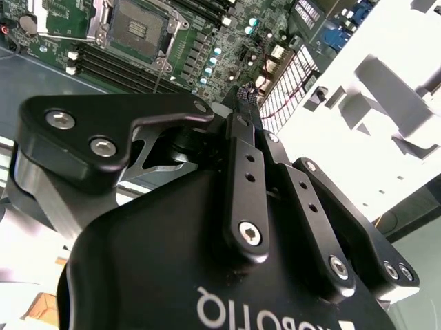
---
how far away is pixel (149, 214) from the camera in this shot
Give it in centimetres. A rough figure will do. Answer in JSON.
{"result_cm": 7}
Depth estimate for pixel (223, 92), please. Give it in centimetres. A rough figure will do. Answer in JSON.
{"result_cm": 35}
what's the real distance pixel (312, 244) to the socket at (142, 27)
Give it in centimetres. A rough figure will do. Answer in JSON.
{"result_cm": 31}
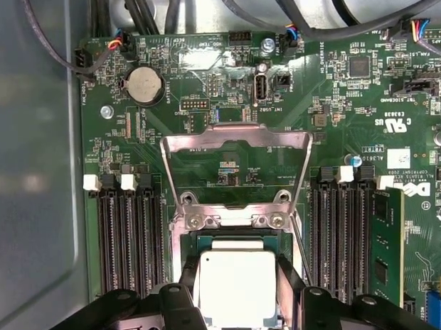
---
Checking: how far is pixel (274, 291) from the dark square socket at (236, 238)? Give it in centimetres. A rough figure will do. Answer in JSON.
{"result_cm": 4}
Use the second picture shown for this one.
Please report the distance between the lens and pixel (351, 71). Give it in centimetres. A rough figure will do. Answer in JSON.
{"result_cm": 16}
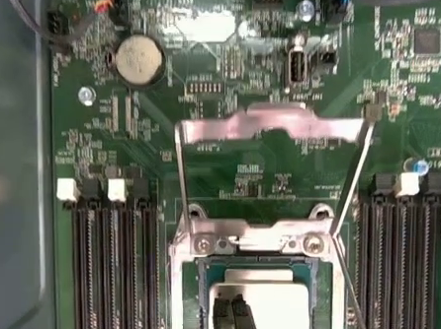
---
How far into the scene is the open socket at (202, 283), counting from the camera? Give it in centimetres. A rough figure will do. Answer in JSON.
{"result_cm": 17}
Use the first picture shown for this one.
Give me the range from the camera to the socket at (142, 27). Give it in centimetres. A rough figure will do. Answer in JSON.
{"result_cm": 30}
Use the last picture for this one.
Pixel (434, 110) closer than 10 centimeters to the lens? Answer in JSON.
{"result": false}
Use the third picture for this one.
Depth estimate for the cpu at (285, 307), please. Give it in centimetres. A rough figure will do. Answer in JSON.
{"result_cm": 16}
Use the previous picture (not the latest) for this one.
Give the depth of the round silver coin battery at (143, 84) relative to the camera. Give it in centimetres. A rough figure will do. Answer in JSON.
{"result_cm": 16}
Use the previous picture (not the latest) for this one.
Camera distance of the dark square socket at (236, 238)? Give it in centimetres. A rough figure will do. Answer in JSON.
{"result_cm": 16}
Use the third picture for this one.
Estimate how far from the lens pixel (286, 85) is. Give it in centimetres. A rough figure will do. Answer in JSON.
{"result_cm": 17}
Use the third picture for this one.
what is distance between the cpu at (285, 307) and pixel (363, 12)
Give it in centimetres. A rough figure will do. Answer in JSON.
{"result_cm": 13}
